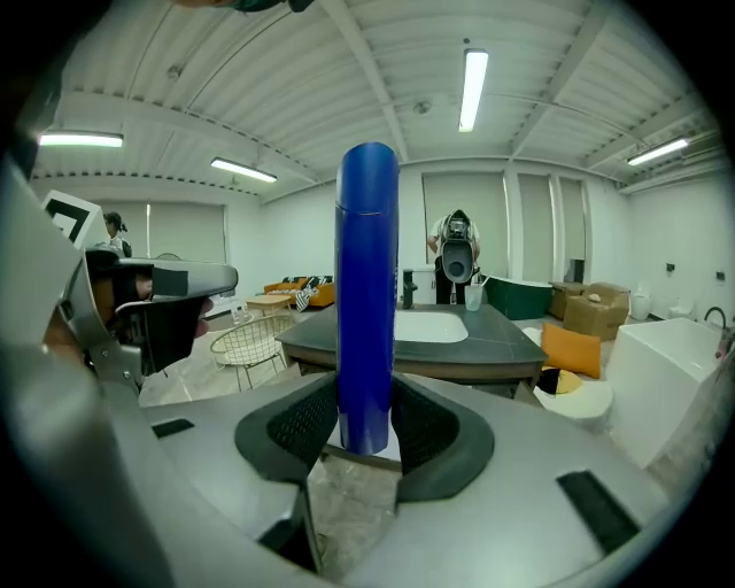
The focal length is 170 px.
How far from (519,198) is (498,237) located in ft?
2.62

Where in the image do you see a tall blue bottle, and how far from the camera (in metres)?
(368, 288), 0.081 metres

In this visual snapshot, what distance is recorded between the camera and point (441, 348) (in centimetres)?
41.7

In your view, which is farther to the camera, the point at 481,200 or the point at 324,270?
the point at 324,270

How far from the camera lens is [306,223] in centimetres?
360.5

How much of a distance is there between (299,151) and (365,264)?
3280mm

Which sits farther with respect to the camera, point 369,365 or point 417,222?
point 417,222

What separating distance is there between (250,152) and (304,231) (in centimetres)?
201.1

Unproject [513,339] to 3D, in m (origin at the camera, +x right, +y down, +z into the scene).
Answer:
(0.417, 0.138, 0.400)

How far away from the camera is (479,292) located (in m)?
0.67

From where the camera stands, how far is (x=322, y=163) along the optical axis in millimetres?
2726

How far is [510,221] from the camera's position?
2.38 m

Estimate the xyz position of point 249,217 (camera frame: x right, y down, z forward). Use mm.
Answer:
(-2901, -1805, 3589)

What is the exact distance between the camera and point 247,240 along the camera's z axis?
3.62m

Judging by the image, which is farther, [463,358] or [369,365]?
[463,358]

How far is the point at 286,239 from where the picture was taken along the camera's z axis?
3834 mm

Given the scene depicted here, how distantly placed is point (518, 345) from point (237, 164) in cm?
324.2

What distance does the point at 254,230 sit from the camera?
3.75 metres
